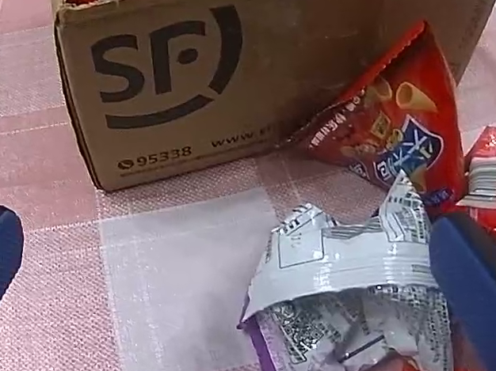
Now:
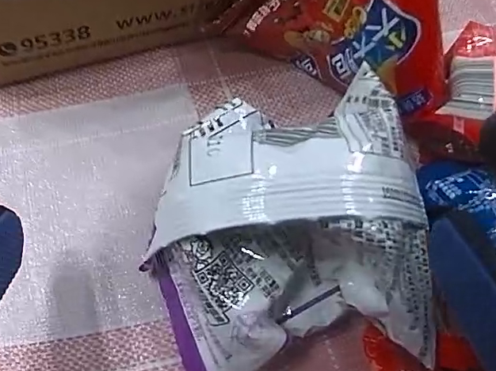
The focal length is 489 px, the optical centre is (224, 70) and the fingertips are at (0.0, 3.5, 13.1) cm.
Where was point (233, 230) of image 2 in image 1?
[308, 297]
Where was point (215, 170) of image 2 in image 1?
[297, 257]
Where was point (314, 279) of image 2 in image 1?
[365, 330]
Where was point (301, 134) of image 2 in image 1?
[355, 230]
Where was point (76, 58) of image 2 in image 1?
[178, 168]
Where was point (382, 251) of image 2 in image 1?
[411, 308]
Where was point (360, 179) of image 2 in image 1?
[397, 259]
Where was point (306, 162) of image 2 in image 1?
[359, 250]
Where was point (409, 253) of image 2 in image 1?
[432, 309]
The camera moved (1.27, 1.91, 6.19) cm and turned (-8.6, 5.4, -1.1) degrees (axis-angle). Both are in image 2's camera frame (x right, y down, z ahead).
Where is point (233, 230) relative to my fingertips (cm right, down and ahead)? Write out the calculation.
In image 1: (308, 297)
Lens distortion: too large to triangulate
Depth ~ 13.6 cm
Right of the camera ~ 0.3 cm
Down from the camera ~ 4.7 cm
From the fingertips = (right, down, depth) - fingertips = (0.3, 4.7, 13.6) - (0.0, 3.5, 13.1) = (0.3, 1.2, 0.5) cm
Is that point where the fingertips would close? maybe
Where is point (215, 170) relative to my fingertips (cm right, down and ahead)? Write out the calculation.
In image 1: (297, 257)
Lens distortion: too large to triangulate
Depth ~ 13.4 cm
Right of the camera = (x - centre x) * depth / focal length = (215 - 224) * 13.4 / 489 = -0.2 cm
Down from the camera = (y - centre y) * depth / focal length = (170 - 70) * 13.4 / 489 = 2.7 cm
From the fingertips = (right, down, depth) - fingertips = (-0.2, 2.7, 13.4) - (0.0, 3.5, 13.1) = (-0.2, -0.8, 0.3) cm
Is that point where the fingertips would close? maybe
